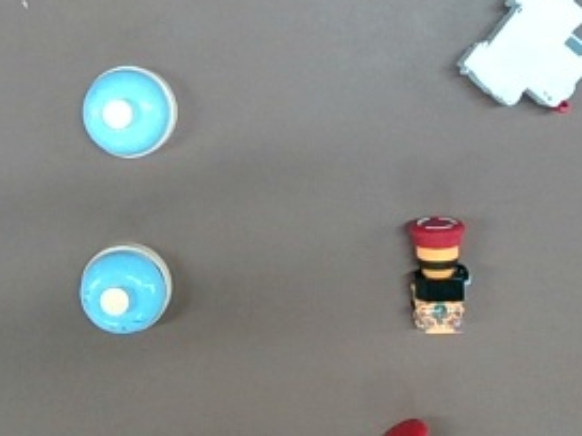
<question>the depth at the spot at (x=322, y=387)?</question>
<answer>Estimated at 61.6 centimetres.</answer>
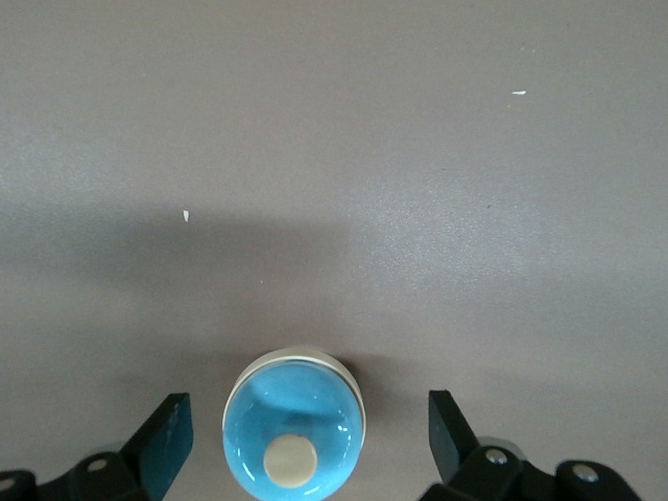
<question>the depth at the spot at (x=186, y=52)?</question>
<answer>Estimated at 18.2 centimetres.</answer>
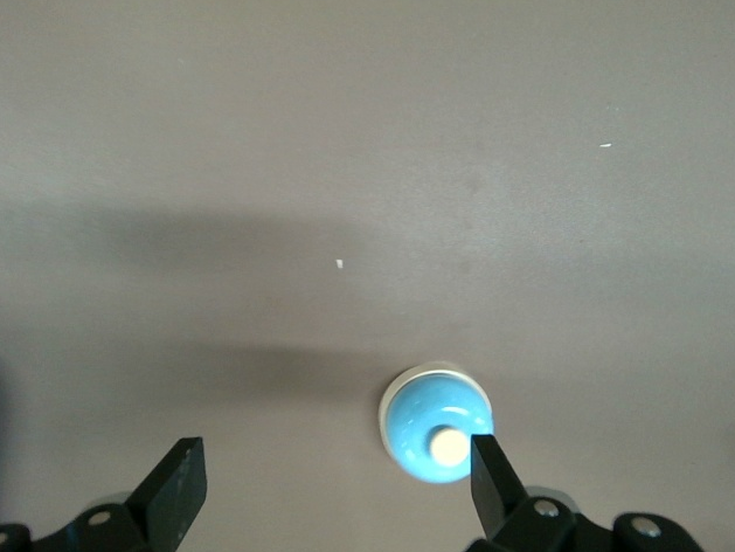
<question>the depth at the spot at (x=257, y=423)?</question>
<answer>Estimated at 26.3 centimetres.</answer>
